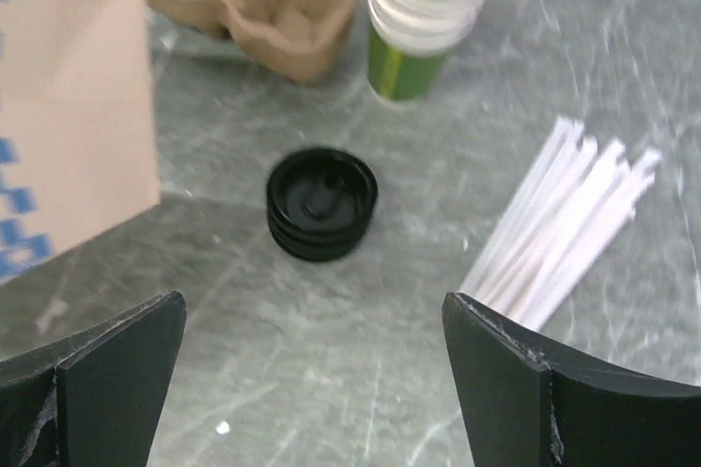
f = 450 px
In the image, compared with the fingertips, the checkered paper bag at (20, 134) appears higher.
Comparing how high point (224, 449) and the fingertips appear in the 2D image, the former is lower.
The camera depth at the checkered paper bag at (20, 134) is 21 centimeters.
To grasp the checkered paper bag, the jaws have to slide left.
